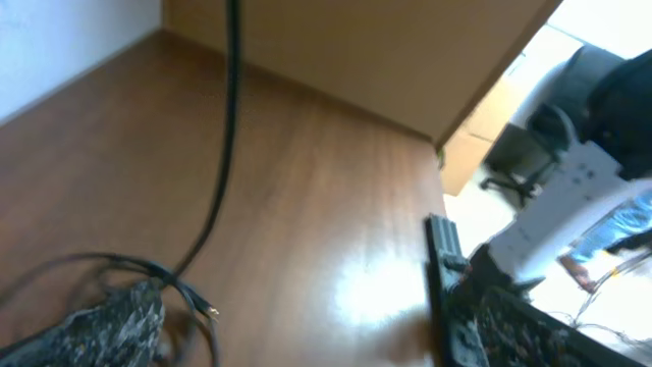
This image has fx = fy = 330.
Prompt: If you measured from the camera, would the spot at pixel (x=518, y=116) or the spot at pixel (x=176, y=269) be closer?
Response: spot at pixel (x=176, y=269)

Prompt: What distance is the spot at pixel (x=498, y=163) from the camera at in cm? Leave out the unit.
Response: 275.3

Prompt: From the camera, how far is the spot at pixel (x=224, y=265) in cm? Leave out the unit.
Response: 46.5

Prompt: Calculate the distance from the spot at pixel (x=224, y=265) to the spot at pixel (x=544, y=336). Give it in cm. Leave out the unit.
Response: 44.6

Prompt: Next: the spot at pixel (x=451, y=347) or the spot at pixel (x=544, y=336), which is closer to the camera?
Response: spot at pixel (x=544, y=336)

